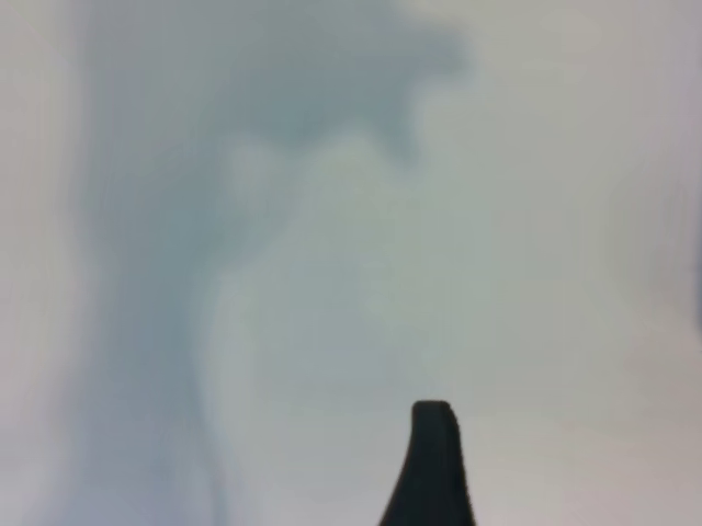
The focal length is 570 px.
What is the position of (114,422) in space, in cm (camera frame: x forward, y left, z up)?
(29.7, 12.6, -9.1)

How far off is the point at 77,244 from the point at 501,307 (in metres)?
0.220

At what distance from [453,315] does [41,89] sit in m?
0.239

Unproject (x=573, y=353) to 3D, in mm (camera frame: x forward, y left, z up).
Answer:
(296, -112, -55)

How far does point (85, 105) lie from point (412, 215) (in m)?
0.176

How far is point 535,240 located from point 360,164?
0.099 metres

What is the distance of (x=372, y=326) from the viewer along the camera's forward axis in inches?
11.55

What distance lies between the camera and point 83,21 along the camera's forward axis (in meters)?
0.292

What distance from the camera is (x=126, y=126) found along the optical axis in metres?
0.290

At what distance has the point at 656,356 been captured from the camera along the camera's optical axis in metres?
0.300

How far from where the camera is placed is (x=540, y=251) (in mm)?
294

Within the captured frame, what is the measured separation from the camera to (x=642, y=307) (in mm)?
298

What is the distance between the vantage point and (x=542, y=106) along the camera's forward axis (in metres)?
0.297

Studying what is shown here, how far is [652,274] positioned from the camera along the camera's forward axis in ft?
0.978

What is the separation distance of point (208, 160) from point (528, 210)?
16.6 centimetres

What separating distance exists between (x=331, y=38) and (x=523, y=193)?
12.8 centimetres

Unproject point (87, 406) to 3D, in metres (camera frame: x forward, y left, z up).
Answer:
(0.296, 0.140, -0.082)

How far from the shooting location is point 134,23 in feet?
0.961
